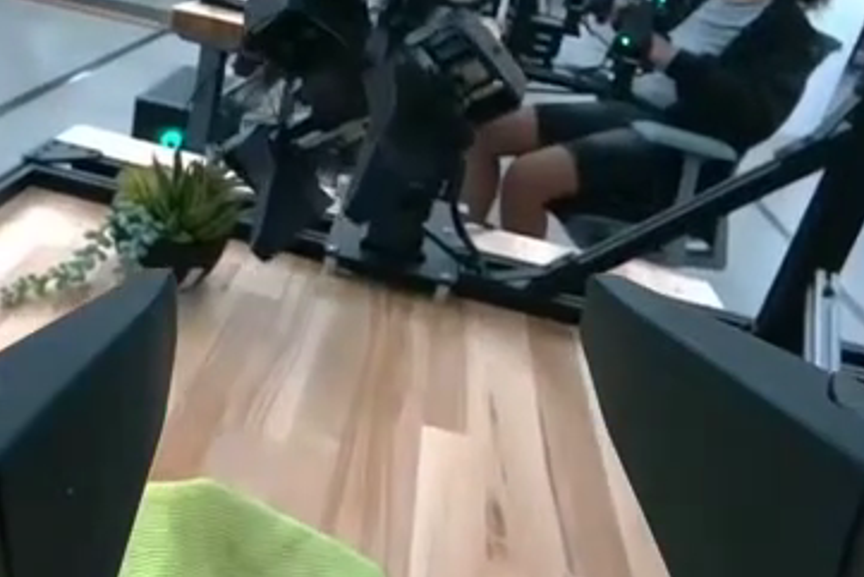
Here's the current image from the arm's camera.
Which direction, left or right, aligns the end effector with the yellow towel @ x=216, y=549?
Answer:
I'm going with left.
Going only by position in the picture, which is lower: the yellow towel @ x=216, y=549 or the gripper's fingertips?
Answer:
The yellow towel @ x=216, y=549 is lower in the picture.
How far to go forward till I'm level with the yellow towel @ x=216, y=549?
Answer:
About 154 millimeters, forward only.
